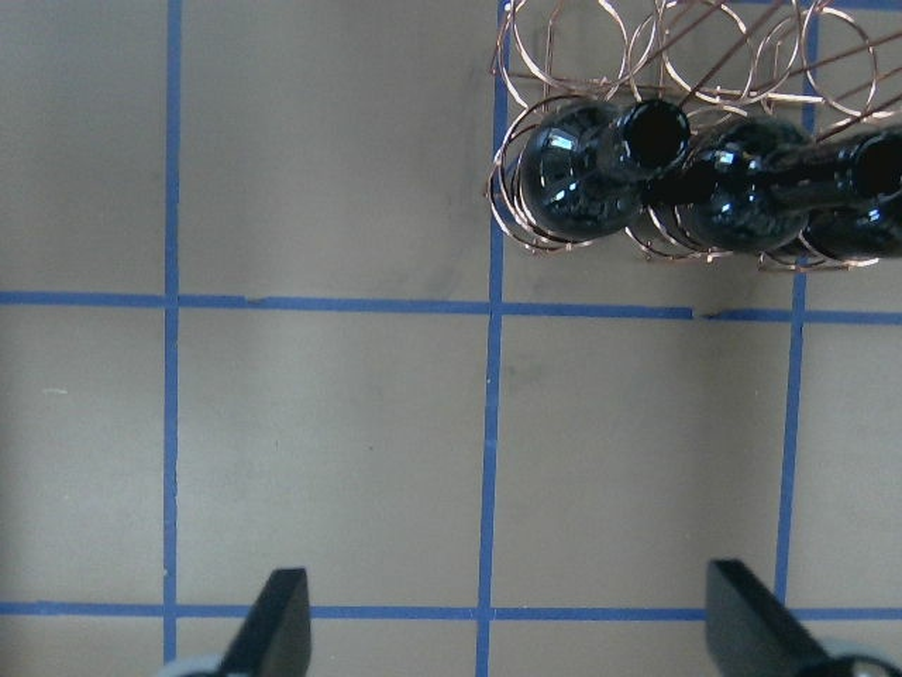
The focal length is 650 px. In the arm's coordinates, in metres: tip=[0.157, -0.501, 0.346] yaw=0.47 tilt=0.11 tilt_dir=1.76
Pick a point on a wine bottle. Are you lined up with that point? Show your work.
Wine bottle: at (589, 158)
Spot straight below the gripper: (458, 419)
Offset right in the picture ≈ 0.060 m
Offset up in the picture ≈ 0.148 m
Picture right, in the arm's axes = (cos(yaw), sin(yaw)) = (cos(0.47), sin(0.47)) = (0.892, 0.453)
Picture up, in the arm's axes = (-sin(yaw), cos(yaw)) = (-0.453, 0.892)
Move = offset right · picture right + offset up · picture up = 0.060 · (0.892, 0.453) + 0.148 · (-0.453, 0.892) = (-0.014, 0.159) m
Target = tip + move = (0.157, -0.501) + (-0.014, 0.159) = (0.143, -0.342) m
Distance to move = √((-0.014)² + 0.159²) = 0.160 m
Lined up (within 0.02 m)? 0.160 ≥ 0.02, so no
